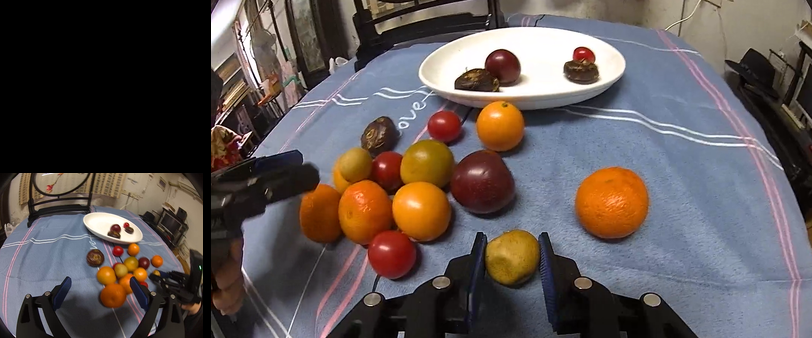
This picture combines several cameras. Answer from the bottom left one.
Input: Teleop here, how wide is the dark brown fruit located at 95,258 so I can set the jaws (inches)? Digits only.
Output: 1.6
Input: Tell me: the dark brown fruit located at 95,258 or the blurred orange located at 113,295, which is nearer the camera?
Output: blurred orange
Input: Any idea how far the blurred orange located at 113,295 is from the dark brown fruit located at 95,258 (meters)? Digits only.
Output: 0.092
